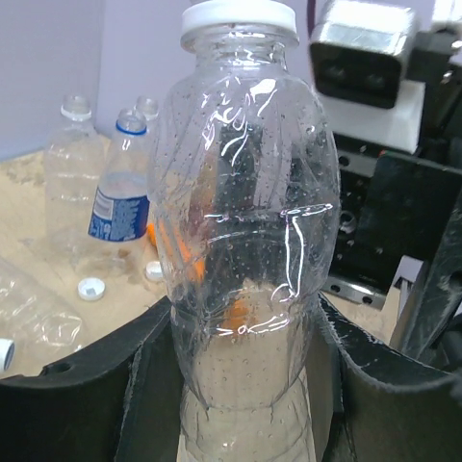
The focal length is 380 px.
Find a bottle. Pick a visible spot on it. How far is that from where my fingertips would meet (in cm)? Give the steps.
Where the fingertips would meet: at (247, 296), depth ≈ 14.8 cm
Bottle: at (243, 173), depth ≈ 8.9 cm
Forward = object depth - fingertip depth = 8.9 - 14.8 = -5.9 cm
Right of the fingertips ≈ 0.2 cm
Down from the fingertips ≈ -3.9 cm
Total distance = sqrt(forward^2 + right^2 + down^2) = sqrt((-5.9)^2 + 0.2^2 + (-3.9)^2) = 7.1 cm
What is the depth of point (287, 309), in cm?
9.5
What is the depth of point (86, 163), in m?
0.449
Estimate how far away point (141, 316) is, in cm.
11.1
